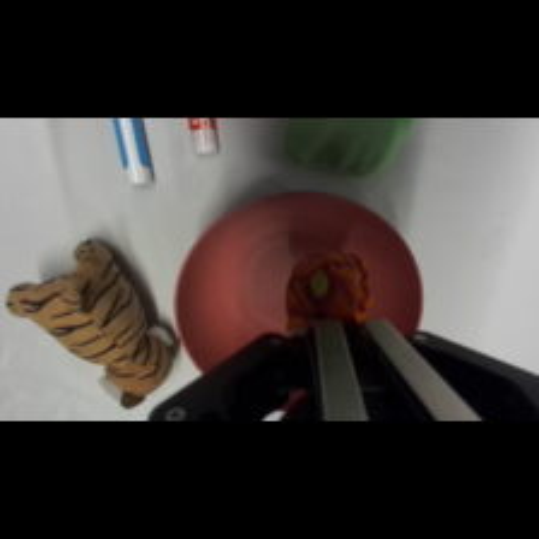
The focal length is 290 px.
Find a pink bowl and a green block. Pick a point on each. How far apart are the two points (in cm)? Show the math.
Pink bowl: pixel (232, 289), depth ≈ 24.8 cm
Green block: pixel (350, 147), depth ≈ 19.2 cm
Gap across the image ≈ 12.9 cm
Depth gap = 24.8 - 19.2 = 5.6 cm
Distance = sqrt(gap across the image^2 + depth gap^2) = sqrt(12.9^2 + 5.6^2) = 14.1 cm
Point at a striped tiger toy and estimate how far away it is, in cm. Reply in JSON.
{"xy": [92, 311], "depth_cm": 19.9}
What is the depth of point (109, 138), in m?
0.22
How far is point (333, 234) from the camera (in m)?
0.23
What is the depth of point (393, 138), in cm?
18.1
